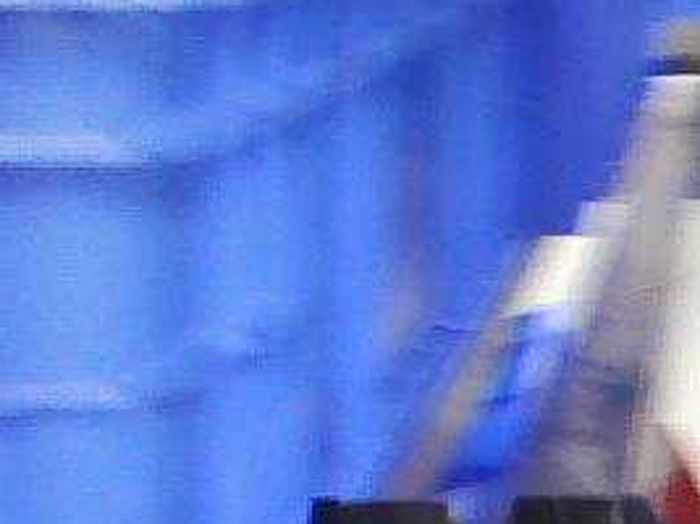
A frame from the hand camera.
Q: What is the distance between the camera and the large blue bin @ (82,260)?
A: About 23.9 cm.
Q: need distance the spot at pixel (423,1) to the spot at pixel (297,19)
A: Roughly 11.8 cm in a straight line.
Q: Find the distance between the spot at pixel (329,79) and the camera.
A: I'd say 32.3 cm.
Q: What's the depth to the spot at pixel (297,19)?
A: Looks like 29.5 cm.
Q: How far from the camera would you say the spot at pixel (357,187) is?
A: Roughly 36.0 cm from the viewpoint.
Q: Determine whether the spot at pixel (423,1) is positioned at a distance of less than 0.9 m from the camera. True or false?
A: True
